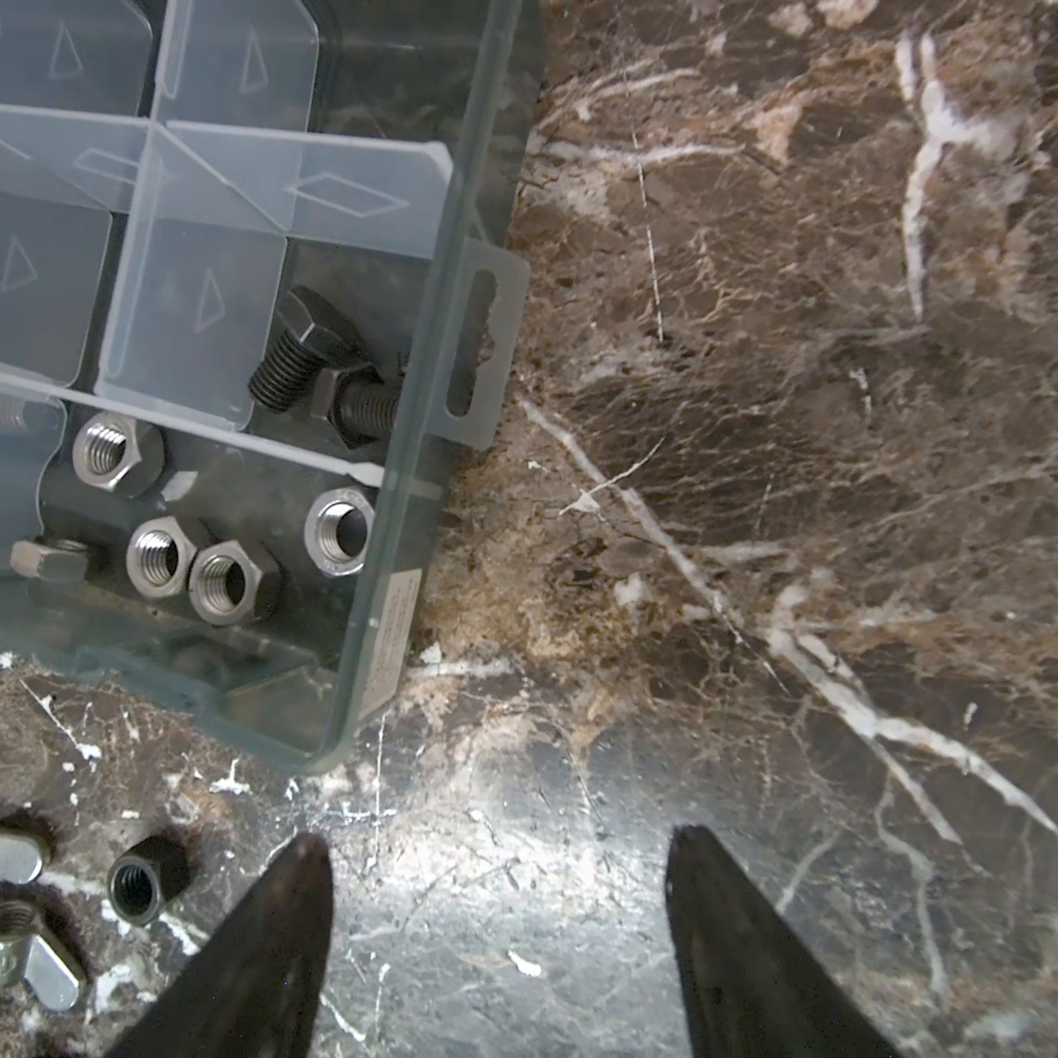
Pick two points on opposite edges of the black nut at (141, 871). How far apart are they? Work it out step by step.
Physical span ≈ 2.1 cm
Opposite edges: (123, 853), (171, 901)
Span in the image = √((171 − 123)² + (901 − 853)²) = 68 px
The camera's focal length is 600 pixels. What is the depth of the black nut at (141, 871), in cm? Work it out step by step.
Depth = focal length × physical span ÷ span in the image = 600 × 2.1 ÷ 68 = 18.5 cm
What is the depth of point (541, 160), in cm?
17.8
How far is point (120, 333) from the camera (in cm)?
14.1
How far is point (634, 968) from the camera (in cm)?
16.3
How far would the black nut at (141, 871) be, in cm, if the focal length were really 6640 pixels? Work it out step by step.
Depth = focal length × physical span ÷ span in the image = 6640 × 2.1 ÷ 68 = 205.1 cm
